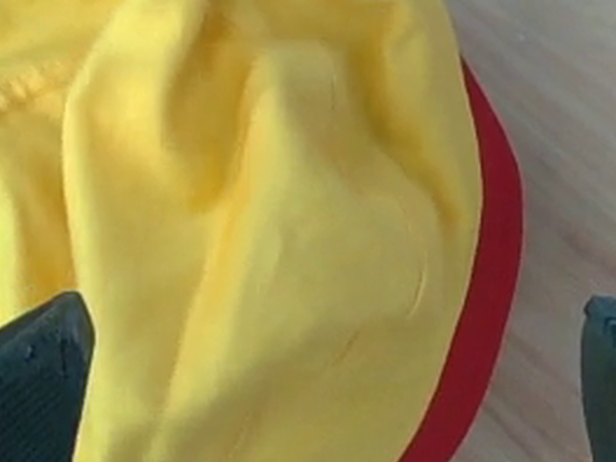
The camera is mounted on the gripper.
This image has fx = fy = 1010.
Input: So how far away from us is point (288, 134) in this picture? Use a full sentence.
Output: The depth of point (288, 134) is 20.5 cm.
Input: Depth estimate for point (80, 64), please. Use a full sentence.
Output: Seen from the camera, point (80, 64) lies at a depth of 22.0 cm.
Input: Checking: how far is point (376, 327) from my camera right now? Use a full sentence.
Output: The estimated depth of point (376, 327) from the camera is 22.6 cm.
